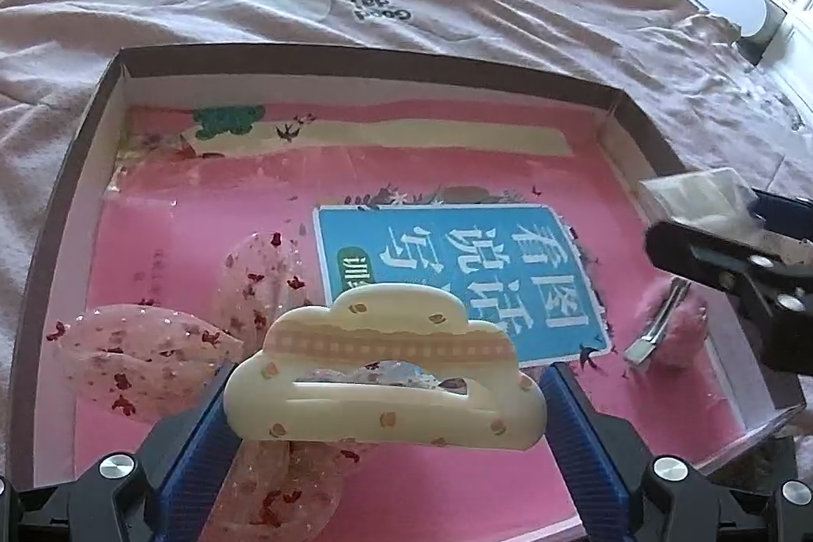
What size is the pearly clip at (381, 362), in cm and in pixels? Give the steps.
True size ≈ 5.9 cm
Opposite edges: (248, 358), (518, 368)
Size in pixels = sqrt((518 - 248)^2 + (368 - 358)^2) = 270 px
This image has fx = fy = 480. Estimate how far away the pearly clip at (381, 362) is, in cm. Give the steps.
Depth = focal length * true size / size in pixels = 480 * 5.9 / 270 = 10.5 cm
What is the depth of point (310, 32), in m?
0.291
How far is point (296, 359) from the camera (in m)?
0.096
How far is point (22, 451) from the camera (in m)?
0.091
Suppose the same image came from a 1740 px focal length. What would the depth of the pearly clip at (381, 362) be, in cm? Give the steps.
Depth = focal length * true size / size in pixels = 1740 * 5.9 / 270 = 38.0 cm
